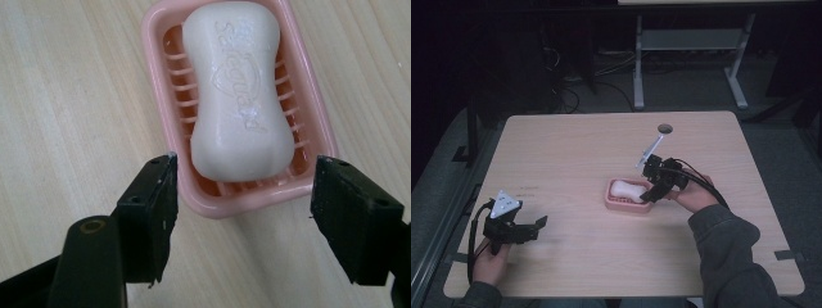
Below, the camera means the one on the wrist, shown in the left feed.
1. Let me check the distance from point 63,158 to the soap dish located at 164,84.
3.2 inches
2. Quick one: depth of the soap dish located at 164,84?
5.7 inches
3. How far back from the lens is point 29,102?
7.0 inches
4. How far away does point 230,36 sit from the point where this was shot?
5.3 inches
5. How far does the camera sit from point 345,62?
7.1 inches
6. If I drew a straight line from point 323,245 to point 345,62, how long would it be?
4.7 inches
7. Let me know the depth of point 35,222.
6.7 inches
